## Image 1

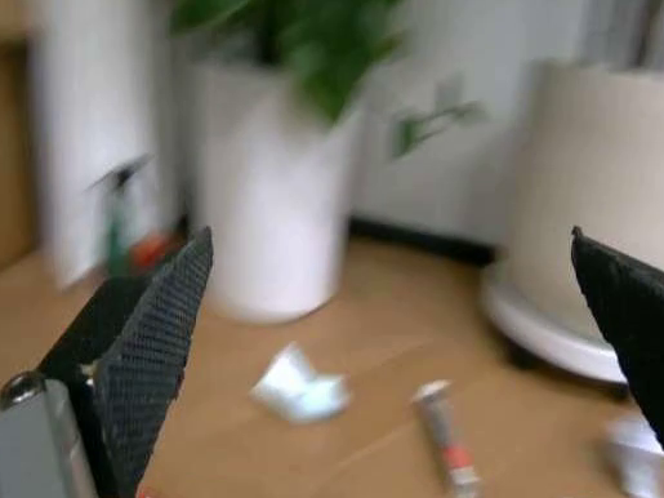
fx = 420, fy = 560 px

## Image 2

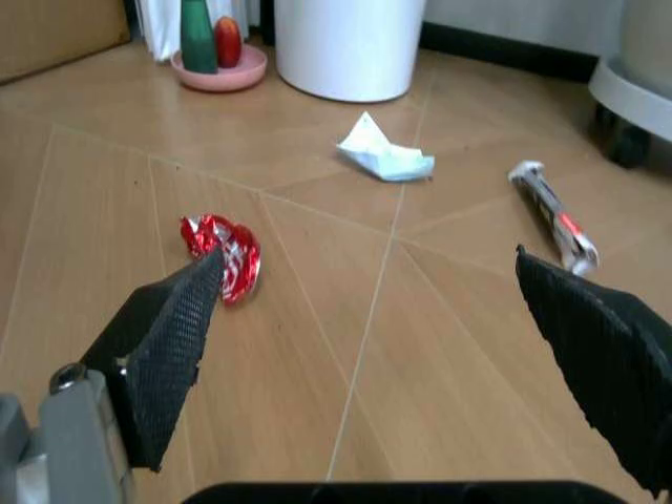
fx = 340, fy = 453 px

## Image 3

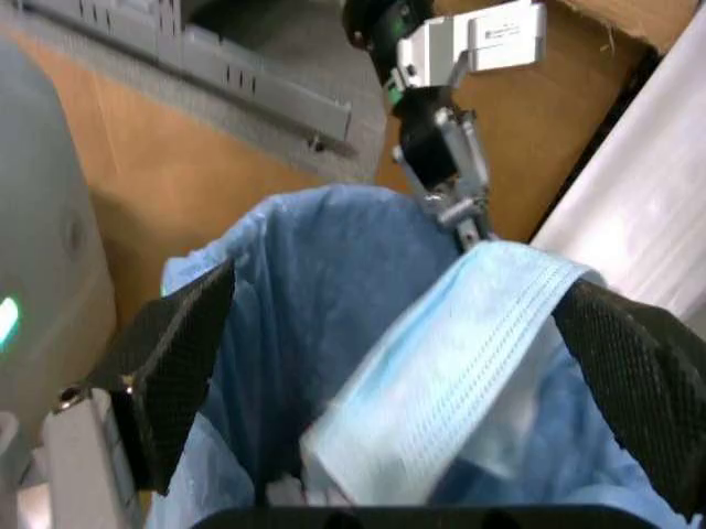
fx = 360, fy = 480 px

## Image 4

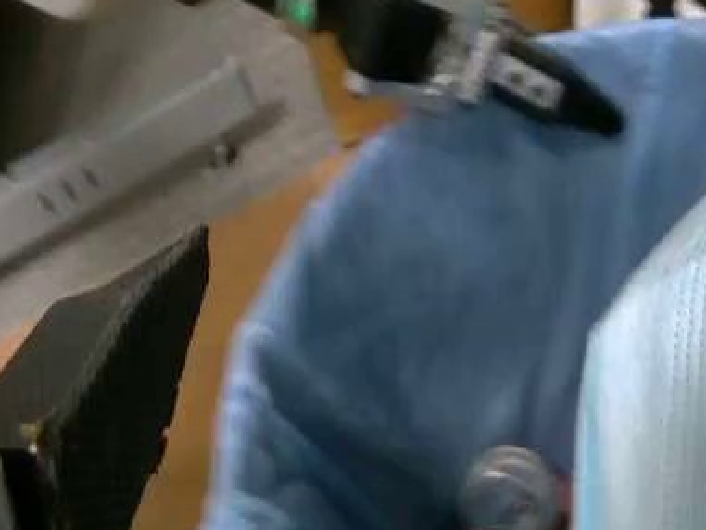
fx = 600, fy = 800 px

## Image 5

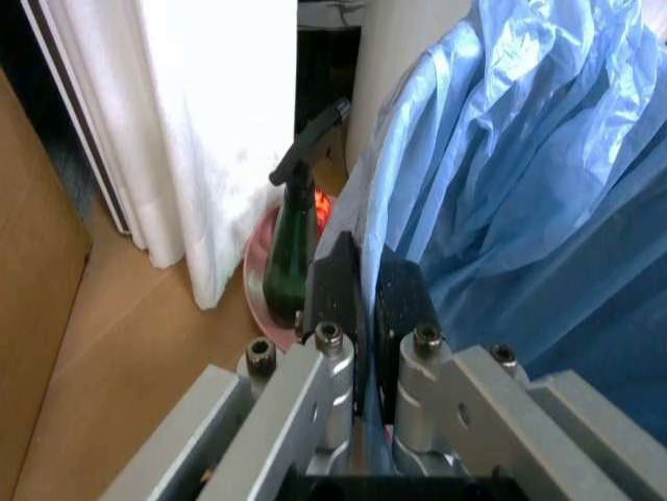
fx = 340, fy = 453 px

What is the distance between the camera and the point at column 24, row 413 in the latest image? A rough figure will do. 35 centimeters.
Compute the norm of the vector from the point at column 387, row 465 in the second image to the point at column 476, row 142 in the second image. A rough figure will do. 57 centimeters.
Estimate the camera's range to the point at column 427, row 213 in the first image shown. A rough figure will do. 137 centimeters.
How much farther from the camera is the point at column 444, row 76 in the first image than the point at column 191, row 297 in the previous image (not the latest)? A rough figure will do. 114 centimeters.
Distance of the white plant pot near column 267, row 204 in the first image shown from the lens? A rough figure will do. 87 centimeters.
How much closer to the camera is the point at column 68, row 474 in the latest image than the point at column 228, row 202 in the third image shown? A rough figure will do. 34 centimeters.
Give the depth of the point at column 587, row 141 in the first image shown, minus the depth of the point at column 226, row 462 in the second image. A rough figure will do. 49 centimeters.
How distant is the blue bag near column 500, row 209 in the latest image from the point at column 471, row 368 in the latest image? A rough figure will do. 15 centimeters.
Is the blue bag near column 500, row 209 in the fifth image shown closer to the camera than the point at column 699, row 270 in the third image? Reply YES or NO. YES.
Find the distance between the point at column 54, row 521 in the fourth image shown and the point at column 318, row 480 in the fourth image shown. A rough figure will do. 16 centimeters.
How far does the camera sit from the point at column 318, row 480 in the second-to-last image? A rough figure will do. 23 centimeters.
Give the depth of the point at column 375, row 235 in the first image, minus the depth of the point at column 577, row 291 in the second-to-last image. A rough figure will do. 109 centimeters.
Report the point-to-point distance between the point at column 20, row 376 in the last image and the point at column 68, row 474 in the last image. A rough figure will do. 9 centimeters.
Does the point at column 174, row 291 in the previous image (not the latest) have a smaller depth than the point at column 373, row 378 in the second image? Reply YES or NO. YES.
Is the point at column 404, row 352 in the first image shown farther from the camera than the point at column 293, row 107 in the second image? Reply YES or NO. YES.
